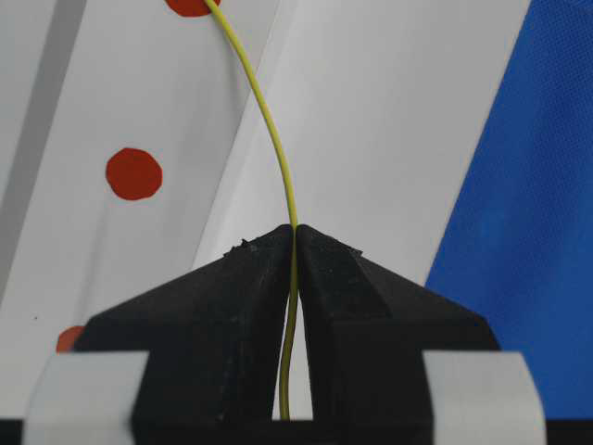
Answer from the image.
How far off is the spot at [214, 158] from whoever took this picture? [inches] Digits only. 7.5
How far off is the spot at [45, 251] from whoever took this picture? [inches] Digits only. 7.5
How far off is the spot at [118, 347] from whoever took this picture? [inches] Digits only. 2.9
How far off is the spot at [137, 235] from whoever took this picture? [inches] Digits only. 7.6
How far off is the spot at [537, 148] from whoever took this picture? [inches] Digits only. 9.2
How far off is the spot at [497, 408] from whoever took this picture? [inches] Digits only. 2.5
